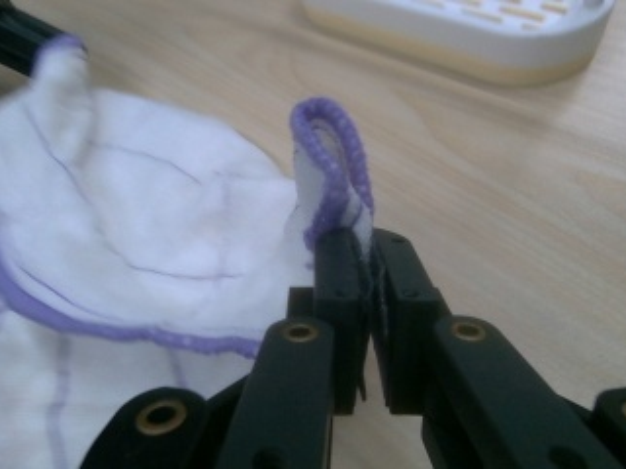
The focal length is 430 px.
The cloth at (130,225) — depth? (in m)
0.175 meters
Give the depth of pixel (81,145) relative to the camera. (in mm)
199 millimeters
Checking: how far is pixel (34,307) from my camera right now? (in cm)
14.6 centimeters
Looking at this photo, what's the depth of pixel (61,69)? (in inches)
8.4 inches
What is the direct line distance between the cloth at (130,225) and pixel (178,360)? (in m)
0.067 meters
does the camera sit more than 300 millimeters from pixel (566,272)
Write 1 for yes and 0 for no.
0
